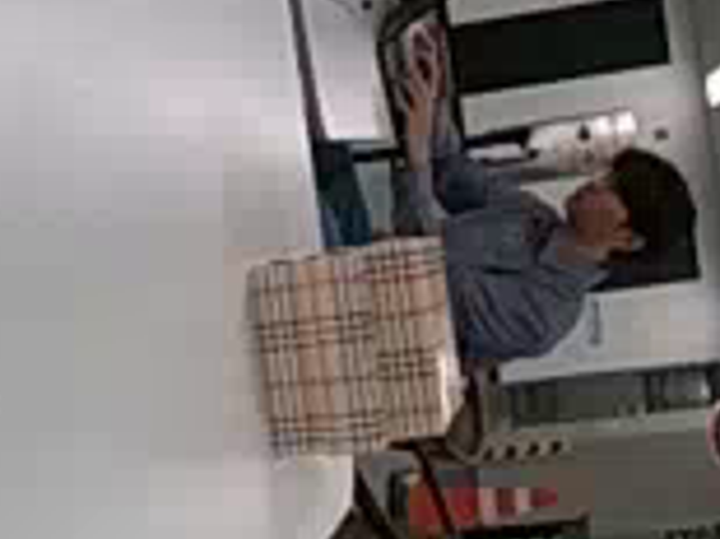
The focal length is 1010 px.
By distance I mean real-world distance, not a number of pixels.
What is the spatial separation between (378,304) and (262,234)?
3.69 inches

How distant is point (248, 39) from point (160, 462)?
11.63 inches

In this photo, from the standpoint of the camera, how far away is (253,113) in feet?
1.934

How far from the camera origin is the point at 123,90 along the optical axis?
1.350ft

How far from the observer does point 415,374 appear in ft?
1.707

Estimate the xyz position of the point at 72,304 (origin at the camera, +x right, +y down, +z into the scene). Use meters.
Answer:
(-0.097, 0.012, 0.348)

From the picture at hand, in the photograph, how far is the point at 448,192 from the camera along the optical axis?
211.4cm

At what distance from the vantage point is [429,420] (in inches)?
20.53

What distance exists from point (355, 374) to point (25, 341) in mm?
228

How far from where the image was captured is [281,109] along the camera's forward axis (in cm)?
65.6

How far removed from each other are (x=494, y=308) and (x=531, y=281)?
3.64 inches

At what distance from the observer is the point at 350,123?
1.438m

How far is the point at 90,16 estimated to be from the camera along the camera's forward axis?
391mm

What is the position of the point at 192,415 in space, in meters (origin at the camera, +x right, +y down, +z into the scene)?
(-0.072, 0.063, 0.442)

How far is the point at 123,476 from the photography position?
14.51 inches

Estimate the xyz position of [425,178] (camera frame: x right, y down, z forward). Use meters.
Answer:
(0.124, -0.171, 1.886)
